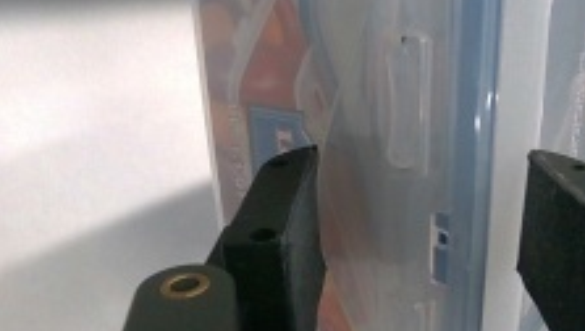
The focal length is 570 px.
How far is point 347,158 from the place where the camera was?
12.0 centimetres

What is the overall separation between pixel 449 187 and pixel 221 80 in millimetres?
73

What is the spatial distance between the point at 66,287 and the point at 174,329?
0.106m

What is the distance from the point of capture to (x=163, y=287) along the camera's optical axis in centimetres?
7.8

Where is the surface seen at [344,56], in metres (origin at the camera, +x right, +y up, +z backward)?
(0.011, 0.021, -0.114)

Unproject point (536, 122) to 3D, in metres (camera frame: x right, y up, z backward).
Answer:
(0.062, 0.011, -0.138)

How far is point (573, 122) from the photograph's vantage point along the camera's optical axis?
162 mm

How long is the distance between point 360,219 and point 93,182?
9.8cm

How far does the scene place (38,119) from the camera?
0.186 m

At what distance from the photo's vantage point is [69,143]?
0.187 m

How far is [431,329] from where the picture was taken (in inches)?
4.31

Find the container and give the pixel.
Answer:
(562, 53)

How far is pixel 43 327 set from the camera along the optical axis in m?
0.155

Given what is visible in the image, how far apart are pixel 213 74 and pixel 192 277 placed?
0.082 meters

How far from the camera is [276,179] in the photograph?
10.2cm

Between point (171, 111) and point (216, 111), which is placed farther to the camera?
point (171, 111)

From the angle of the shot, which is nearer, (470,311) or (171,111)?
(470,311)

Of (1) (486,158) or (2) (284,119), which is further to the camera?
(2) (284,119)
